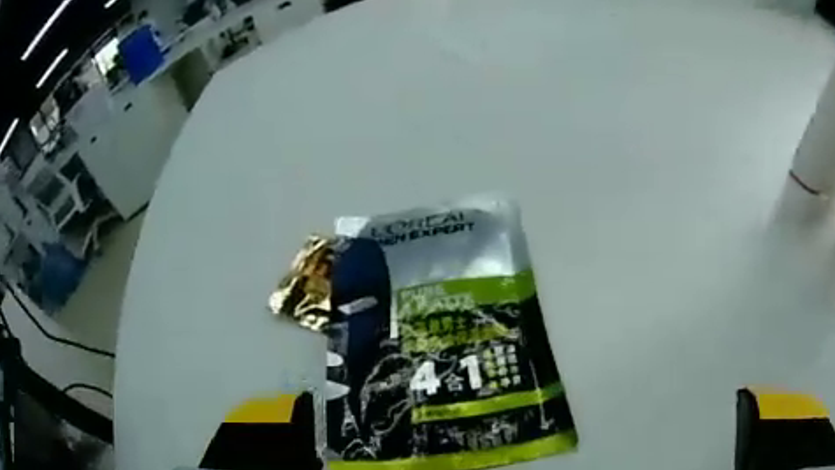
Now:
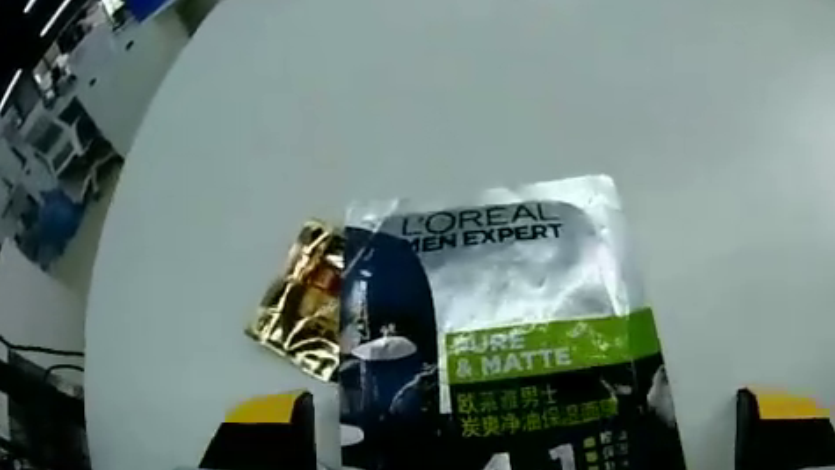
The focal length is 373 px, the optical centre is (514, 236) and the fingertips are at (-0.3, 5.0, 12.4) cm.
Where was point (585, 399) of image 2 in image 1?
[483, 324]
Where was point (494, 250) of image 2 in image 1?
[429, 241]
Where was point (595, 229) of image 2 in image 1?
[495, 224]
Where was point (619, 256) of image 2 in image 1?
[512, 239]
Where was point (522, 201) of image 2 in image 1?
[450, 210]
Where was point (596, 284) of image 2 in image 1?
[494, 256]
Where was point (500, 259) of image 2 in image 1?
[432, 245]
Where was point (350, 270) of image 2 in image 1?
[338, 261]
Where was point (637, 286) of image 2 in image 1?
[524, 257]
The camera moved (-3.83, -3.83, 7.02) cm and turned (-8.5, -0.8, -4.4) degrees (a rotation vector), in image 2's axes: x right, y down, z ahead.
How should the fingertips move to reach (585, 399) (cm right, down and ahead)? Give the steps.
Same point in image 1: (483, 324)
Lens distortion: too large to triangulate
Depth ≈ 11.4 cm
Right of the camera ≈ 2.4 cm
Down from the camera ≈ 5.4 cm
From the fingertips = (right, down, depth) - fingertips = (2.4, 5.4, 11.4) - (-0.3, 5.0, 12.4) = (2.7, 0.4, -1.0) cm
Between the fingers? maybe
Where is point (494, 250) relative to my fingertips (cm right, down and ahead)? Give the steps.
Same point in image 1: (429, 241)
Lens distortion: small
Without the rotation = (429, 241) rotated by (8.5, 0.8, 4.4) degrees = (436, 179)
Parallax in y = 179 - 250 = -71 px
Pixels from centre = 179 - 236 = -57 px
Depth = (focal length · move down - pixels from centre · move ahead) / parallax = (373 · (-3.83) - (-57) · 7.02) / (-71) = (-1428.59 - (-400.14)) / (-71) = -1028.45 / (-71) = 14.5 cm
Right of the camera = (x - centre x) · depth / focal length = (494 - 514) · 14.5 / 373 = -0.8 cm
Down from the camera = (y - centre y) · depth / focal length = (250 - 236) · 14.5 / 373 = 0.5 cm
From the fingertips = (right, down, depth) - fingertips = (-0.8, 0.5, 14.5) - (-0.3, 5.0, 12.4) = (-0.5, -4.5, 2.1) cm
Between the fingers? no
